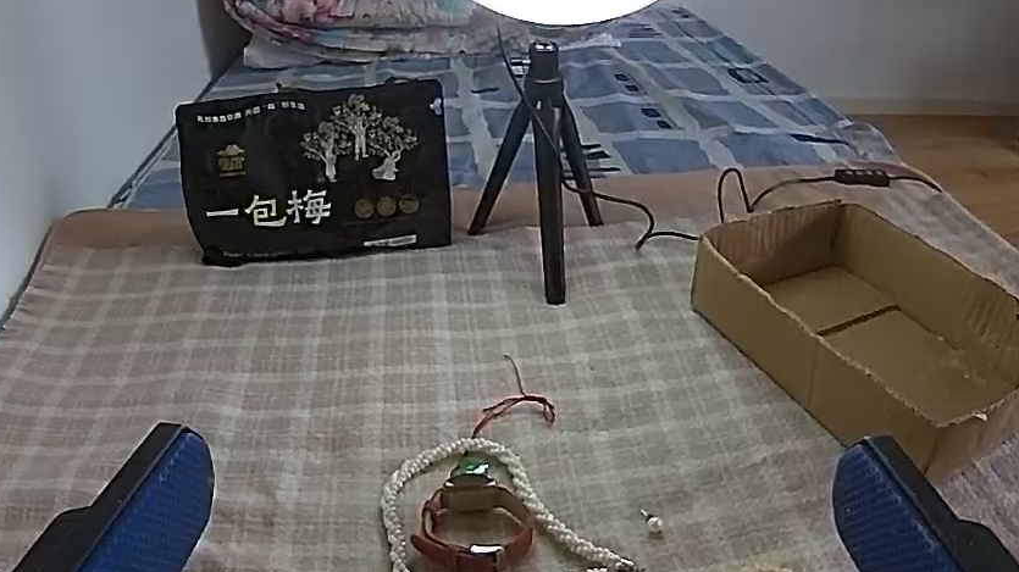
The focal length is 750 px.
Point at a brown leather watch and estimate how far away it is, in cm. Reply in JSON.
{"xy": [470, 532], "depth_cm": 38.7}
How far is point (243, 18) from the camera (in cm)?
120.6
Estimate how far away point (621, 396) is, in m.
0.489
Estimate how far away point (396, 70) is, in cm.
124.0
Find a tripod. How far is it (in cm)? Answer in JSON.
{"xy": [555, 135], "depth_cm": 60.1}
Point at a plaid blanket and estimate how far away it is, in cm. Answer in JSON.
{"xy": [269, 379], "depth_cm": 50.0}
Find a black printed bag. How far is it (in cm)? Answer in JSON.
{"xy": [317, 172], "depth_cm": 63.1}
